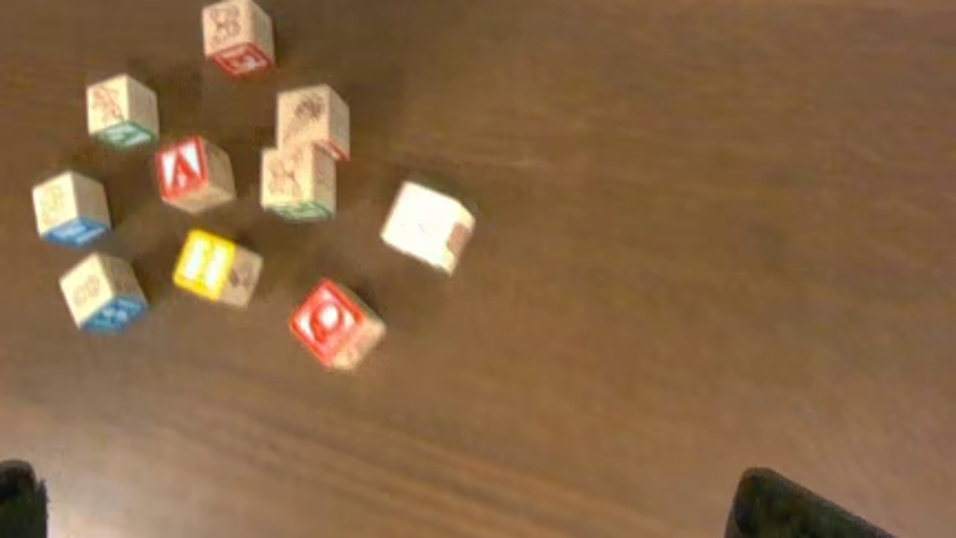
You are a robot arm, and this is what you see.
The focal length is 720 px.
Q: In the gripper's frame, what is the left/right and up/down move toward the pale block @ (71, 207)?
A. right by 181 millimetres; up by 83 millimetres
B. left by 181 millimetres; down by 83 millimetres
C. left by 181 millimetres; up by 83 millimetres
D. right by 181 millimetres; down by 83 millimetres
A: B.
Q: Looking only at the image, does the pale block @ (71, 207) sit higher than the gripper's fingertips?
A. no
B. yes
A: B.
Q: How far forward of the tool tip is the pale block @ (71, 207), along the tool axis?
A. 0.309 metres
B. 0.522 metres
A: A.
